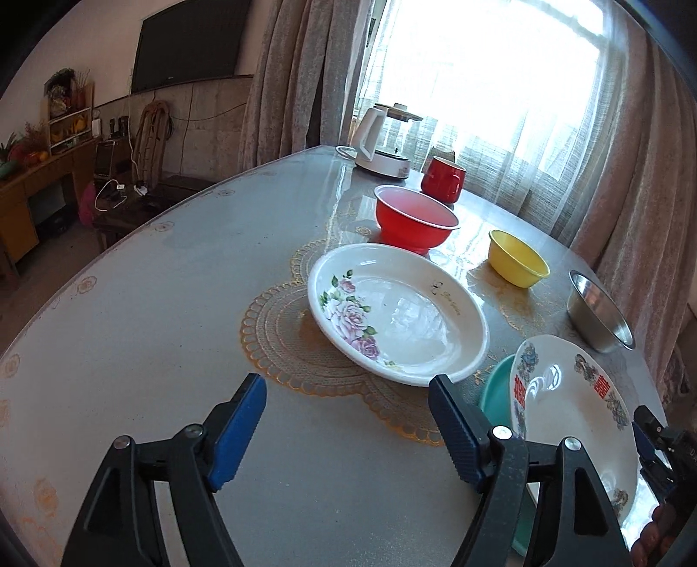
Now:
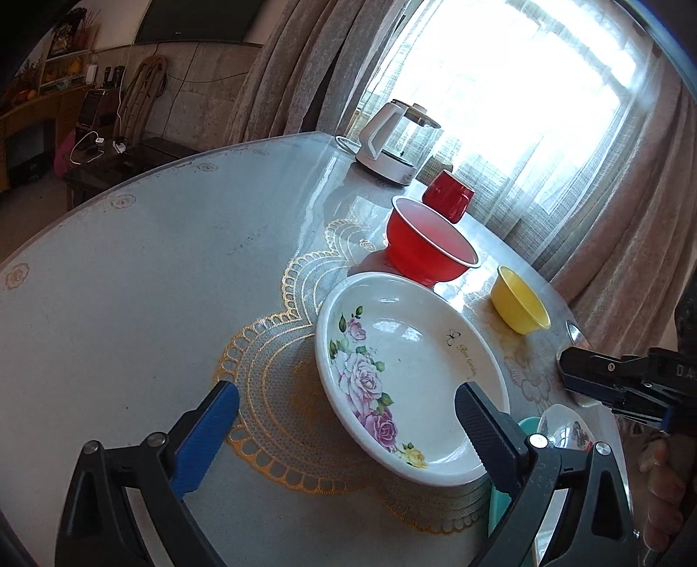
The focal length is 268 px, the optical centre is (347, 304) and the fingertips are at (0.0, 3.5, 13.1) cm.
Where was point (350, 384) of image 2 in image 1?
[340, 320]
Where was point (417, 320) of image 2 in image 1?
[402, 277]
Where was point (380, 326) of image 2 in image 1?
[368, 282]
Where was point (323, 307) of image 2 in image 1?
[312, 271]
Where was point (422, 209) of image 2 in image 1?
[404, 192]
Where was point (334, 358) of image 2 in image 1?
[327, 303]
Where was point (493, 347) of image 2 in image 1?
[488, 298]
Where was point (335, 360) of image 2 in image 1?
[328, 304]
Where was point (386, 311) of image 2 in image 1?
[372, 271]
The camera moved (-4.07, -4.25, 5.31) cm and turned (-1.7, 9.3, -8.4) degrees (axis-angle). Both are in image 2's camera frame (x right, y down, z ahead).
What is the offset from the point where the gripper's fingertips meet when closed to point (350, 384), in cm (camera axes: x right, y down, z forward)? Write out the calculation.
Same point in image 1: (340, 320)
Lens distortion: small
With the camera's turn undone = (340, 320) rotated by (1.7, -9.3, 8.4) degrees = (294, 308)
Disparity in y = 308 − 384 = -76 px
Pixels from centre = 308 − 304 = 4 px
Depth = (focal length × move down − pixels from centre × move ahead) / disparity = (268 × (-4.25) − 4 × 5.31) / (-76) = (-1139 − 21.24) / (-76) = -1160.24 / (-76) = 15.3 cm
Right of the camera = (x − centre x) × depth / focal length = (350 − 347) × 15.3 / 268 = 0.2 cm
Down from the camera = (y − centre y) × depth / focal length = (384 − 304) × 15.3 / 268 = 4.6 cm
Offset = (right, down, depth) − fingertips = (0.2, 4.6, 15.3) − (0.0, 3.5, 13.1) = (0.2, 1.1, 2.2) cm
Between the fingers? no
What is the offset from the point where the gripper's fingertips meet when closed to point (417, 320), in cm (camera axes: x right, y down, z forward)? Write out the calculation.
Same point in image 1: (402, 277)
Lens distortion: small
With the camera's turn undone = (402, 277) rotated by (1.7, -9.3, 8.4) degrees = (362, 275)
Disparity in x = 362 − 417 = -55 px
Pixels from centre = 362 − 347 = 15 px
Depth = (focal length × move right − pixels from centre × move ahead) / disparity = (268 × (-4.07) − 15 × 5.31) / (-55) = (-1090.76 − 79.65) / (-55) = -1170.41 / (-55) = 21.3 cm
Right of the camera = (x − centre x) × depth / focal length = (417 − 347) × 21.3 / 268 = 5.6 cm
Down from the camera = (y − centre y) × depth / focal length = (320 − 304) × 21.3 / 268 = 1.3 cm
Offset = (right, down, depth) − fingertips = (5.6, 1.3, 21.3) − (0.0, 3.5, 13.1) = (5.6, -2.2, 8.2) cm
Between the fingers? no
